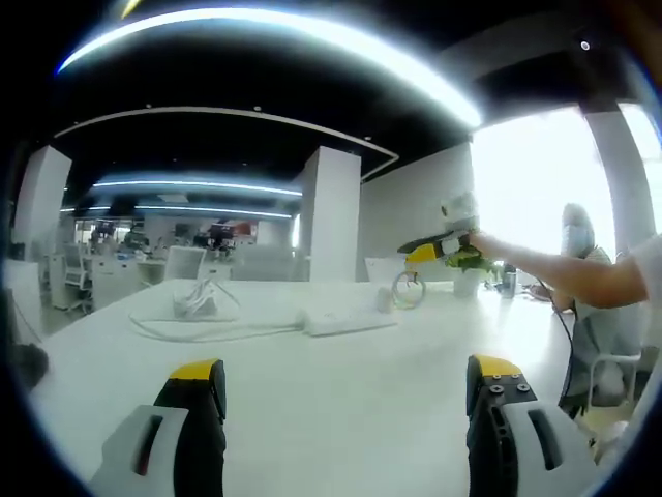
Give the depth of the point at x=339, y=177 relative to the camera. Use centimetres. Around 294.3 cm.
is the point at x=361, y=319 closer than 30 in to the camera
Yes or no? yes
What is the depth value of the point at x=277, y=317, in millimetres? Approximately 434 mm.
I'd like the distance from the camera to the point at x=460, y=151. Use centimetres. It's roughly 212.0 cm from the lens.
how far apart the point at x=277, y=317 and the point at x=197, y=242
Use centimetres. Around 453.0 cm, point to point.
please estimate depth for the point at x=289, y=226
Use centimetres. The camera is 478.8 cm from the point at x=289, y=226.
